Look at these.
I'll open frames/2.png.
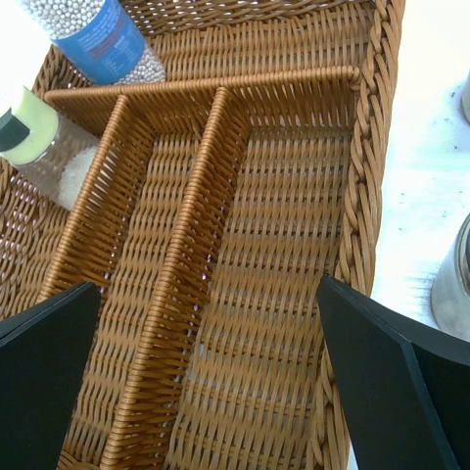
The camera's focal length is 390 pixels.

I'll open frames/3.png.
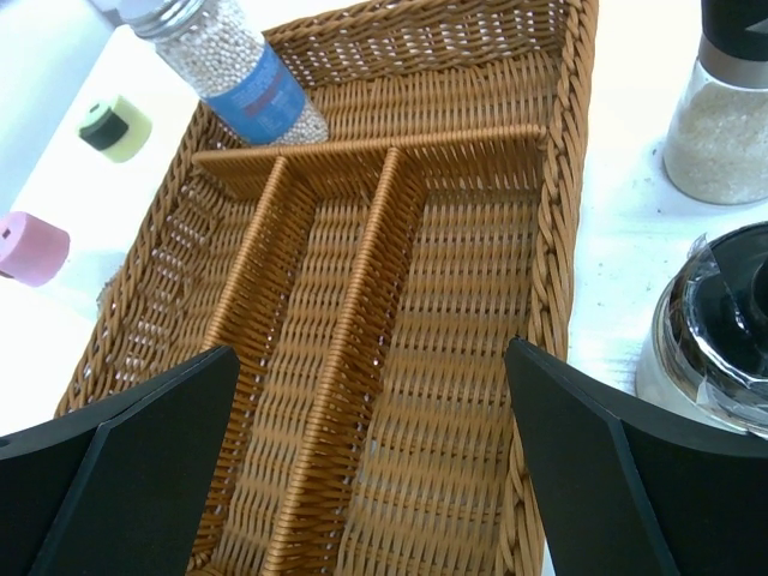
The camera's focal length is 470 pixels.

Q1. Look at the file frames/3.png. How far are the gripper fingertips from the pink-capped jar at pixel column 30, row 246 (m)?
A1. About 0.298 m straight-line.

